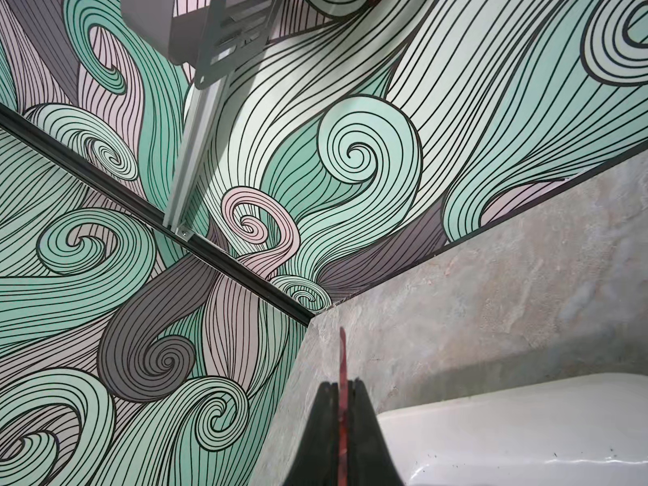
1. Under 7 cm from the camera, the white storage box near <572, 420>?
no
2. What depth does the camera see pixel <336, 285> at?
~57.7 cm
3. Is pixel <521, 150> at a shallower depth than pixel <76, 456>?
yes
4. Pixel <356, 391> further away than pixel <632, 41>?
no
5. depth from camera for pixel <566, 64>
~24.6 cm
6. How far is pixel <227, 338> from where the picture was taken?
~62.4 cm
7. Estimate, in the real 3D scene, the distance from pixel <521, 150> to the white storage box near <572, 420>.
~26.3 cm
